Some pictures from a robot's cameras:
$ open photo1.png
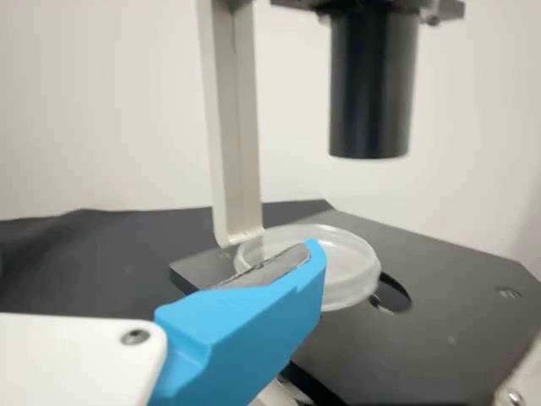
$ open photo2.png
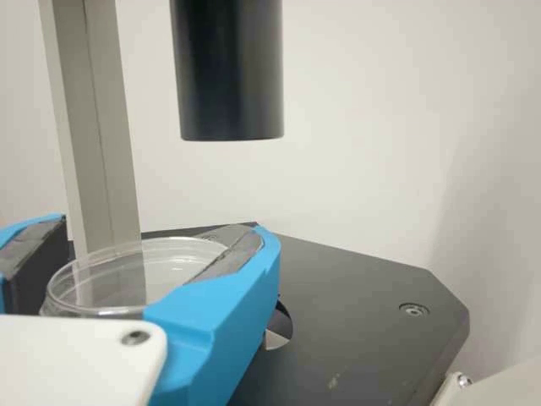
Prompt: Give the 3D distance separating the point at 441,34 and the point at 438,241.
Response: 0.251 m

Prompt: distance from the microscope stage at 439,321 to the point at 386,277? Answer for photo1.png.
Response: 0.052 m

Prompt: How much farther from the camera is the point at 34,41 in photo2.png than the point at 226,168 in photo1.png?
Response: 0.520 m

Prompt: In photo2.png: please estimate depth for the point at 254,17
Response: 0.128 m

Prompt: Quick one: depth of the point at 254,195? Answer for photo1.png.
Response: 0.330 m

